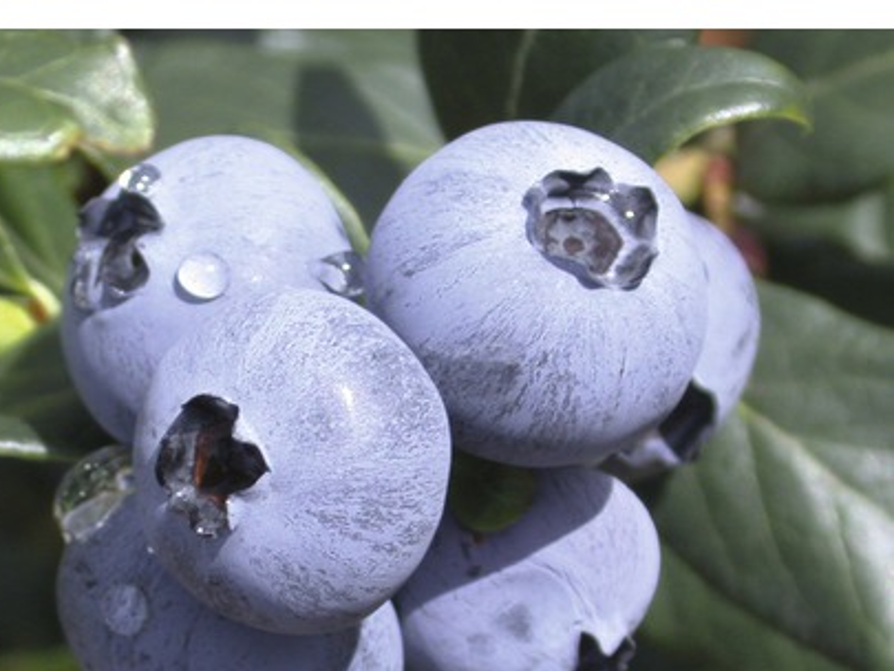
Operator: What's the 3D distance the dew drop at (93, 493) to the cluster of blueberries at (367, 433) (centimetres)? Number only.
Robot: 2
